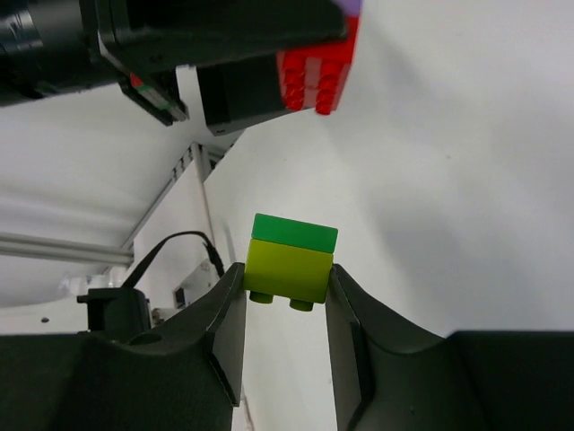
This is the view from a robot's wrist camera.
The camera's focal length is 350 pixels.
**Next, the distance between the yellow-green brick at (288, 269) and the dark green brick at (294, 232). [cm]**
1.4

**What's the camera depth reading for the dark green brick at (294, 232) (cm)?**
13.1

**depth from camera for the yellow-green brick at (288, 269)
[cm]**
13.0

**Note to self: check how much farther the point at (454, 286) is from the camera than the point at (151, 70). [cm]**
13.6

